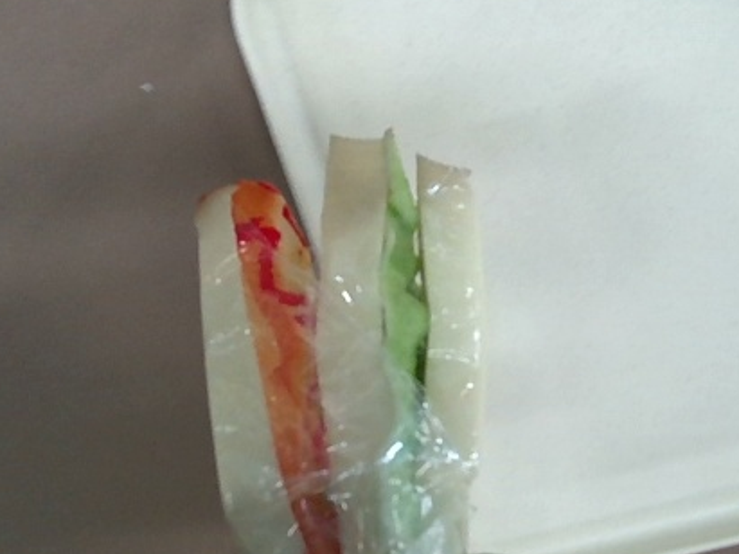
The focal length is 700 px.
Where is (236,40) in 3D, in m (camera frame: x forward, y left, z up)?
(0.225, 0.041, 0.074)

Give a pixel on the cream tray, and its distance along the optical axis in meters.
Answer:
[720, 182], 0.225 meters

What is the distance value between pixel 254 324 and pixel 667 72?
165mm

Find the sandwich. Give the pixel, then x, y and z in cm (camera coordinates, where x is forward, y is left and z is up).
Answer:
(342, 380), at (11.5, 0.4, -1.7)

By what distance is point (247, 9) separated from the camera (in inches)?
8.41

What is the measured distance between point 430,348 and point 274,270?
0.030 m

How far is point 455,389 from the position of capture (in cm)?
11.7

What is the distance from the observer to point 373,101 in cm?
22.5

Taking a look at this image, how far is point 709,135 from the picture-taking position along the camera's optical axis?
22.0cm

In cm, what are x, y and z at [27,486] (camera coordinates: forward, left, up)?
(29.5, 13.8, -8.6)

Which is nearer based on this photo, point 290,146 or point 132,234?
point 290,146

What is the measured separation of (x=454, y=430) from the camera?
0.380 feet

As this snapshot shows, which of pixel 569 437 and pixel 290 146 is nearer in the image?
pixel 290 146

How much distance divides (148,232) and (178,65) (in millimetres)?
58

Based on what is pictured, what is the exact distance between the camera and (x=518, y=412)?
26.1 cm

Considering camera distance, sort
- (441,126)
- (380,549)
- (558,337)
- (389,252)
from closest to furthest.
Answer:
(380,549) < (389,252) < (441,126) < (558,337)

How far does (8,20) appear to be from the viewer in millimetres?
230

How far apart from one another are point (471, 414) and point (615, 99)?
143mm

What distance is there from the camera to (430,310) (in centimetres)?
12.1
